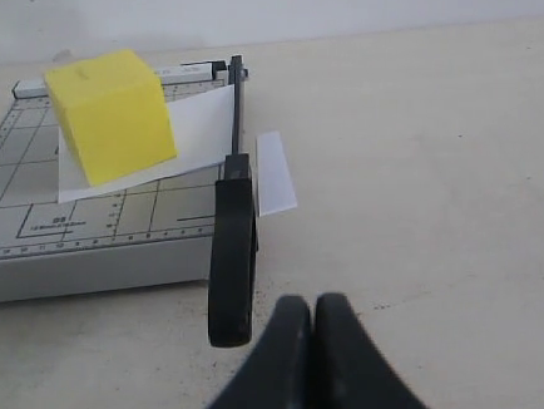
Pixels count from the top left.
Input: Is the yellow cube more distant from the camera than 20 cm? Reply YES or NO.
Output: YES.
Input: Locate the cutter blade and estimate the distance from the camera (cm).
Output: (235, 239), 30 cm
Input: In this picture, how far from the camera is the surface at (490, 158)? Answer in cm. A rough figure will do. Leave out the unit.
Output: 45
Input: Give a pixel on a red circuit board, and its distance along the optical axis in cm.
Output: No red circuit board in view.
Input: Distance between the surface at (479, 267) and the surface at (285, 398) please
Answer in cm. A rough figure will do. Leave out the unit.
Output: 31
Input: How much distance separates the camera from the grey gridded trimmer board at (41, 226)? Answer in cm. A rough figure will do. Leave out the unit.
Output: 38
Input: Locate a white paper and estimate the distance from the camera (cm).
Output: (201, 128), 46 cm
